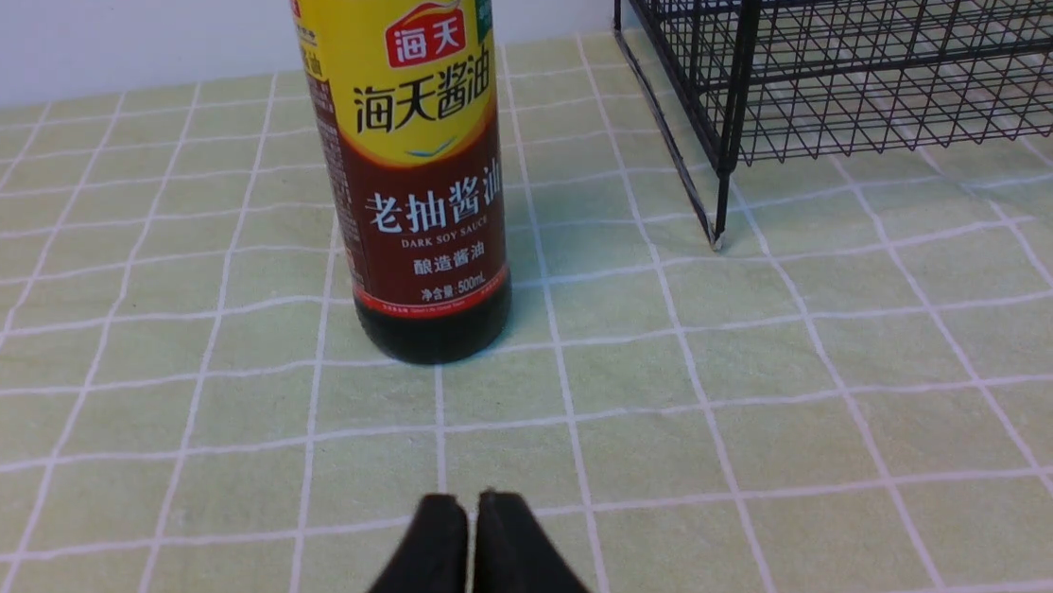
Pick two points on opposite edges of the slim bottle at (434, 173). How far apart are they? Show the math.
Actual size ≈ 6.0 cm
Opposite edges: (330, 180), (501, 169)
Size in pixels = sqrt((501 - 330)^2 + (180 - 169)^2) = 171 px
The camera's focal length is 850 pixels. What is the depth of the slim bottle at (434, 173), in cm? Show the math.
Depth = focal length * actual size / size in pixels = 850 * 6.0 / 171 = 29.8 cm
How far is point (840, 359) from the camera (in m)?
0.324
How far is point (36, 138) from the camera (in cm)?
52.3
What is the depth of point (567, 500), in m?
0.287
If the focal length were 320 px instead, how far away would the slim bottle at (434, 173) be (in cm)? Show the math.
Depth = focal length * actual size / size in pixels = 320 * 6.0 / 171 = 11.2 cm
